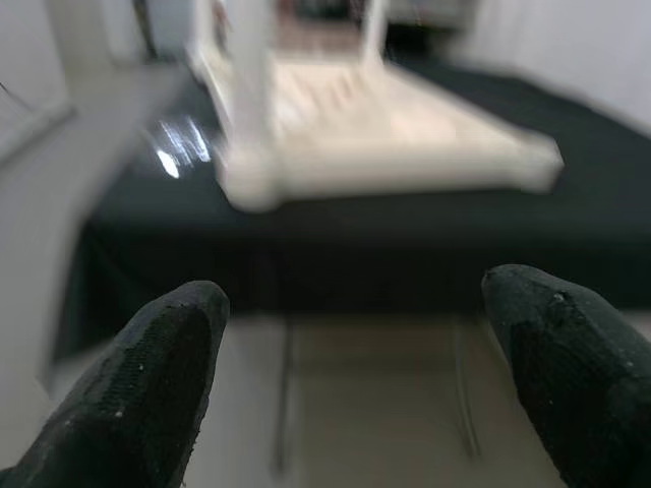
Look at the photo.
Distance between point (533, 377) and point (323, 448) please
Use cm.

92.7 centimetres

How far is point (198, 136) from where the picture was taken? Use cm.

49.3 centimetres

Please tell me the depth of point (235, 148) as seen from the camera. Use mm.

309 millimetres

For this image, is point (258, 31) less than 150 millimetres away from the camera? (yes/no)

No

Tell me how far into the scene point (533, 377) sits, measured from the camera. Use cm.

7.7 centimetres

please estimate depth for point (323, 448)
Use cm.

90.1 centimetres

